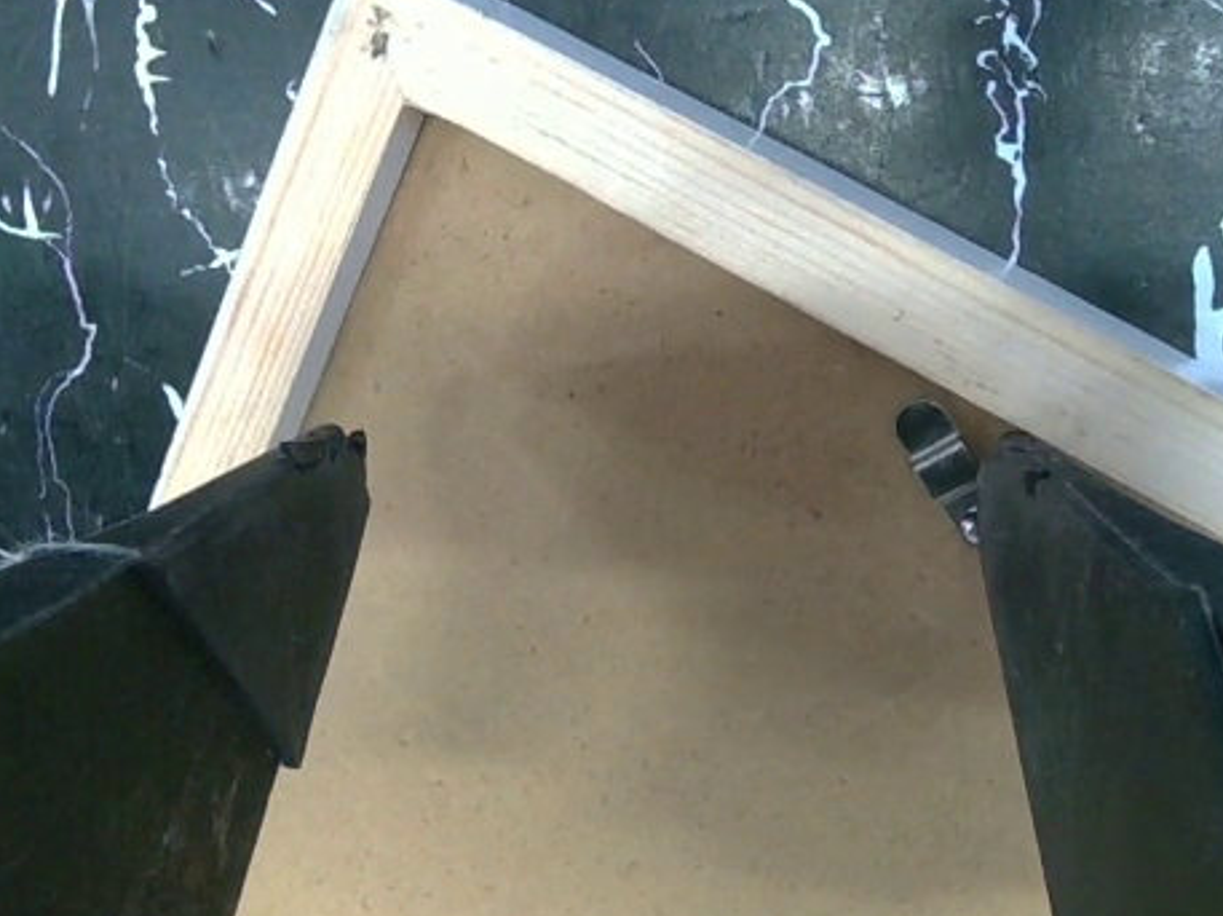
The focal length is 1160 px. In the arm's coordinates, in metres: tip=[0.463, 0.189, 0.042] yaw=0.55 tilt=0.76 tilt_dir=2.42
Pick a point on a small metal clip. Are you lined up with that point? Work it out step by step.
Small metal clip: pixel (943, 467)
Where the gripper would land if lowered vertically: (697, 425)
Gap right in the image ~ 0.034 m
Gap up in the image ~ -0.003 m
Image right, in the arm's axes = (cos(yaw), sin(yaw)) = (cos(0.55), sin(0.55)) = (0.853, 0.523)
Image up, in the arm's axes = (-sin(yaw), cos(yaw)) = (-0.523, 0.853)
Move = gap right * image right + gap up * image up = 0.034 * (0.853, 0.523) + (-0.003) * (-0.523, 0.853) = (0.031, 0.015) m
Goal = tip + move = (0.463, 0.189) + (0.031, 0.015) = (0.494, 0.204) m
Length of the move = sqrt(0.031**2 + 0.015**2) = 0.034 m
Lined up (within 0.02 m)? 0.034 >= 0.02, so no
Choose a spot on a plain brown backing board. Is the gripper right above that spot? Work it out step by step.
Plain brown backing board: pixel (659, 743)
Where the gripper would land if lowered vertically: (697, 425)
Gap right in the image ~ -0.006 m
Gap up in the image ~ -0.050 m
Image right, in the arm's axes = (cos(yaw), sin(yaw)) = (cos(0.55), sin(0.55)) = (0.853, 0.523)
Image up, in the arm's axes = (-sin(yaw), cos(yaw)) = (-0.523, 0.853)
Move = gap right * image right + gap up * image up = -0.006 * (0.853, 0.523) + (-0.050) * (-0.523, 0.853) = (0.021, -0.046) m
Goal = tip + move = (0.463, 0.189) + (0.021, -0.046) = (0.484, 0.143) m
Length of the move = sqrt(0.021**2 + (-0.046)**2) = 0.051 m
Lined up (within 0.02 m)? 0.051 >= 0.02, so no
